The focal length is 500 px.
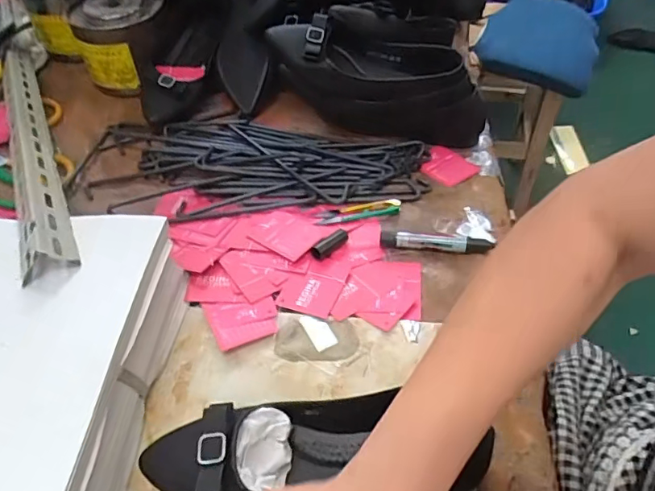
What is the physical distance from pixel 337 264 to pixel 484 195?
20.8 cm

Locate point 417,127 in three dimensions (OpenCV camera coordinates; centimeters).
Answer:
(12.4, -16.2, 69.3)

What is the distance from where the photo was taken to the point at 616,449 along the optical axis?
39.9 centimetres

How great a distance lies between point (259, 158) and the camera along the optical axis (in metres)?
0.626

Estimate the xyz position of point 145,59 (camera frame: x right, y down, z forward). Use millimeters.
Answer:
(-260, -267, 723)

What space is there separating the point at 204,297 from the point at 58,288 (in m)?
0.130

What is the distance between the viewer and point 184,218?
1.941ft

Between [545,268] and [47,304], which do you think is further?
[47,304]

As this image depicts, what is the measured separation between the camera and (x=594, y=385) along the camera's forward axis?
0.468m

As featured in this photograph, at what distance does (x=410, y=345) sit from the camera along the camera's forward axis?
0.454 metres

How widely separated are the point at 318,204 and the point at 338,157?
0.091m

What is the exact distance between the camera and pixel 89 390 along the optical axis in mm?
382

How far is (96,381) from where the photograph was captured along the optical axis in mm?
384

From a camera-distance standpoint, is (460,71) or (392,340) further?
(460,71)

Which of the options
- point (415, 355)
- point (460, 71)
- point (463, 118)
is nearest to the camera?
point (415, 355)

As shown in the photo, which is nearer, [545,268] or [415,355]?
[545,268]

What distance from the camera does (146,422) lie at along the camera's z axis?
417 mm

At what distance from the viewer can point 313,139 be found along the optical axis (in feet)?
2.237

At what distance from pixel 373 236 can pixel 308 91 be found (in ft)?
0.731

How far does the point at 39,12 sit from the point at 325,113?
485 mm

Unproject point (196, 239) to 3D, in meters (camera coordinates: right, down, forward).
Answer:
(-0.145, -0.007, 0.558)

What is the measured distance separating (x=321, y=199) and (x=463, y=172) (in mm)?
189

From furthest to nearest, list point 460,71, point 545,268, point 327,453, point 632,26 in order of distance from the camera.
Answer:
point 632,26 > point 460,71 > point 327,453 > point 545,268
